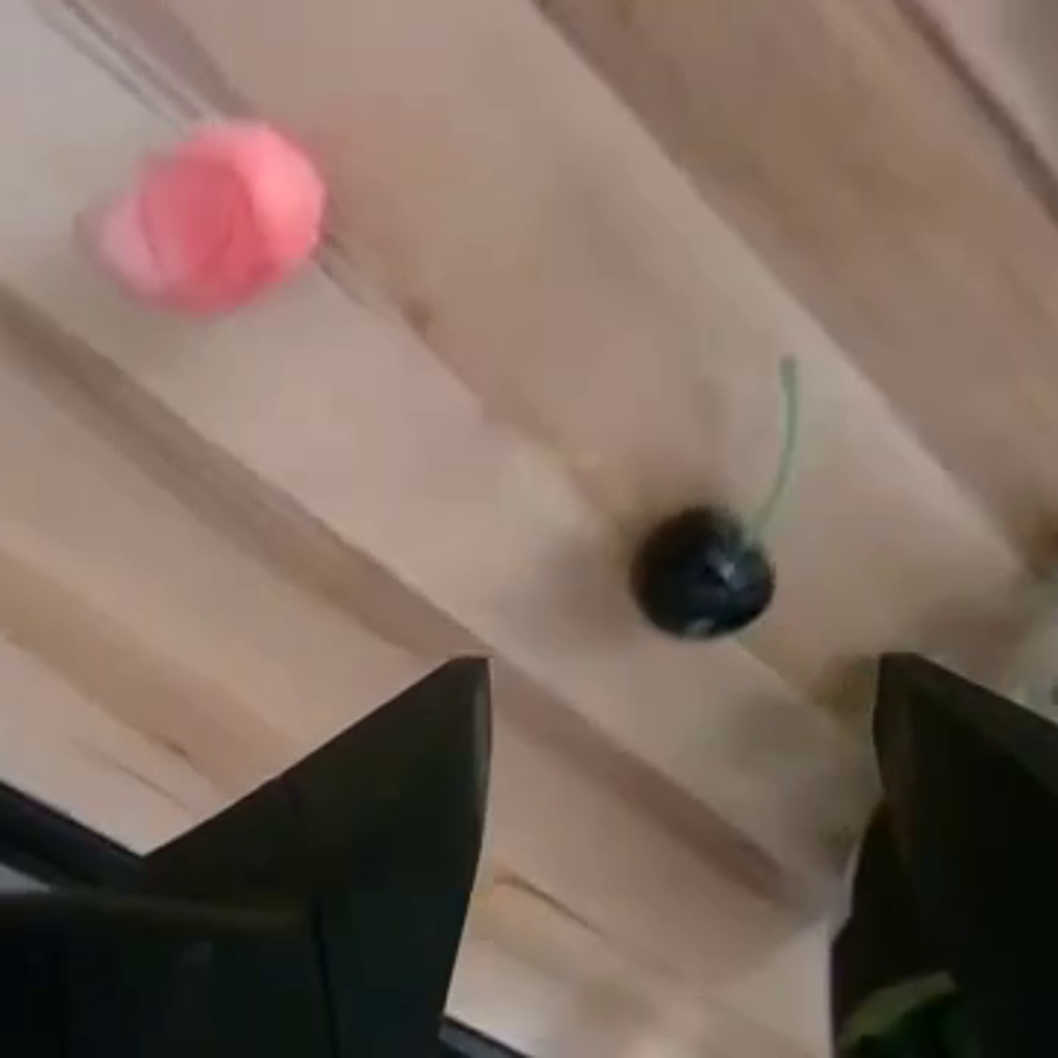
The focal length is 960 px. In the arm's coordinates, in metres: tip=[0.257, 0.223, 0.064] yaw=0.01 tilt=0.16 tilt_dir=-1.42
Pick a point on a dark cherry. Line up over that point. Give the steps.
Dark cherry: at (700, 568)
Spot straight below the gripper: (653, 426)
Offset right in the image: about 0.008 m
Offset up in the image: about -0.020 m
Image right, in the arm's axes = (cos(yaw), sin(yaw)) = (cos(0.01), sin(0.01)) = (1.000, 0.010)
Image up, in the arm's axes = (-sin(yaw), cos(yaw)) = (-0.010, 1.000)
Move = offset right * image right + offset up * image up = 0.008 * (1.000, 0.010) + (-0.020) * (-0.010, 1.000) = (0.008, -0.020) m
New position = tip + move = (0.257, 0.223) + (0.008, -0.020) = (0.265, 0.203) m
Length of the move = sqrt(0.008^2 + (-0.020)^2) = 0.022 m
Lined up to begin with (within 0.02 m)? 0.022 >= 0.02, so no
